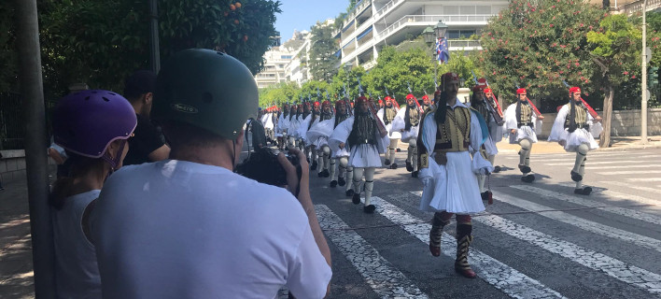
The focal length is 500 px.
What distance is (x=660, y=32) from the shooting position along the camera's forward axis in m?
25.9

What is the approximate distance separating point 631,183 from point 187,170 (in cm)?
1125

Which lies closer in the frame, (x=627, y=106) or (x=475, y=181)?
(x=475, y=181)

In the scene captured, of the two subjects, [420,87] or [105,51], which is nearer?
[105,51]

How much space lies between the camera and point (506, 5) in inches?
2181

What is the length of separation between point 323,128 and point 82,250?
8.39 meters

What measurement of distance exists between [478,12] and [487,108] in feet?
164

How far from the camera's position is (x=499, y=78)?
25.6 meters

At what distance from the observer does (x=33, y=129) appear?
191 centimetres

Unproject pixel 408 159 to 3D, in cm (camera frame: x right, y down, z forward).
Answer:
(209, 26, 1345)

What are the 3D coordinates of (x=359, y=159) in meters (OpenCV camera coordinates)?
(0.53, 0.18, 9.01)

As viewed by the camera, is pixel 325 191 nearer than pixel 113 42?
No

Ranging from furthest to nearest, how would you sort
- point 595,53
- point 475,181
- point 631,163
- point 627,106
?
point 627,106 → point 595,53 → point 631,163 → point 475,181

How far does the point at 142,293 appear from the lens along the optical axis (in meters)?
1.20

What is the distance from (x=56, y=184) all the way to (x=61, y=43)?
7168 mm

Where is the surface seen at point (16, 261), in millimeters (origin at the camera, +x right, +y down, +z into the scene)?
(-3370, 1197, 5391)

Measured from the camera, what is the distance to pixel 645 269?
480 cm

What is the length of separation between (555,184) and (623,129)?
20514 millimetres

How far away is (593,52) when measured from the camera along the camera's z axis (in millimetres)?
20297

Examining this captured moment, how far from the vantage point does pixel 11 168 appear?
12.8 meters

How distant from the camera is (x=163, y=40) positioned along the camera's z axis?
6922 millimetres

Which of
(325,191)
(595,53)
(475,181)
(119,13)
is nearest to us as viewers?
(475,181)

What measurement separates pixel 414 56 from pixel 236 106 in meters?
43.1
